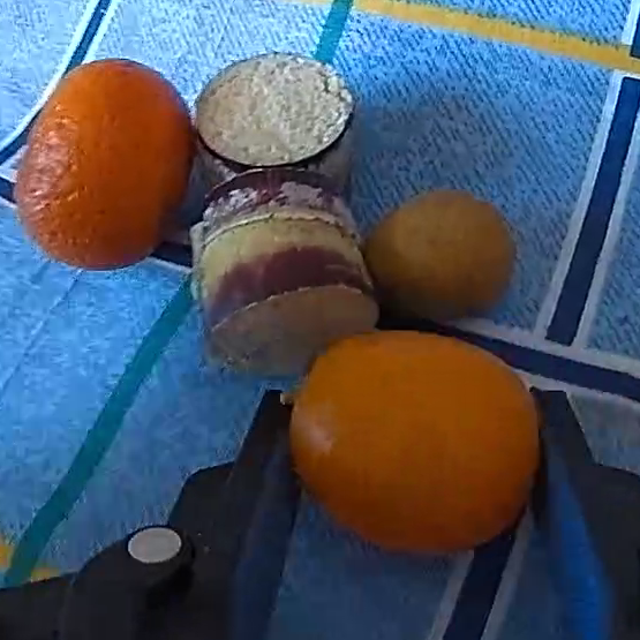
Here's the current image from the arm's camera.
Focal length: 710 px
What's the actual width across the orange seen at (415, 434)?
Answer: ~1.5 inches
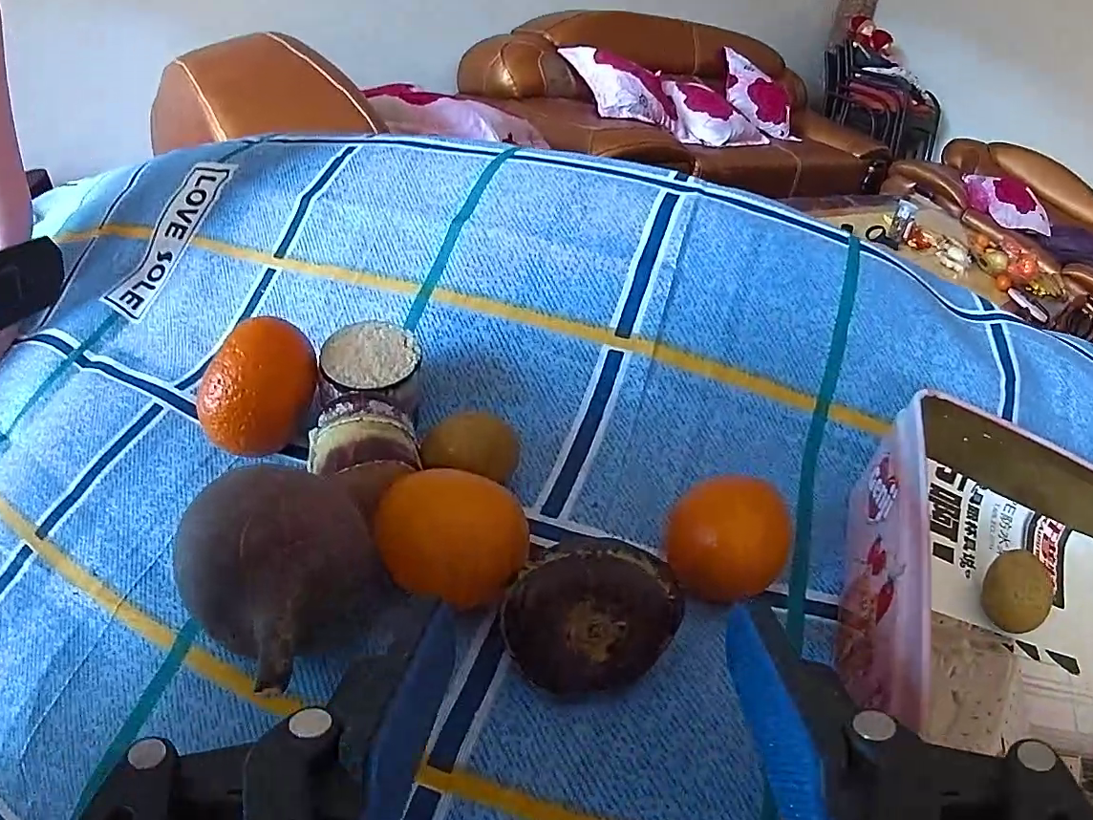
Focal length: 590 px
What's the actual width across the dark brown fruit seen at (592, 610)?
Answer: ~1.5 inches
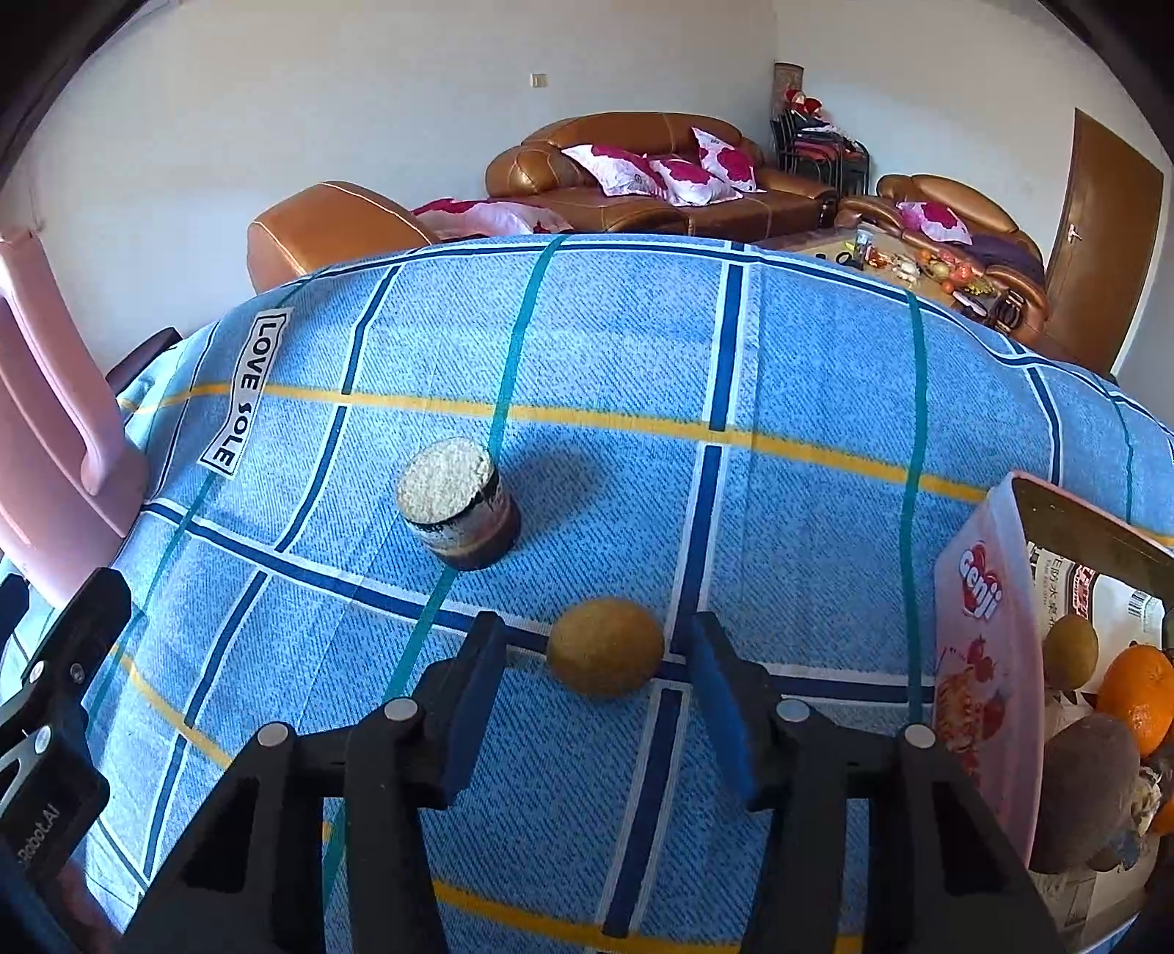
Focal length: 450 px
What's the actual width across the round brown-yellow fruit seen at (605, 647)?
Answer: ~1.2 inches
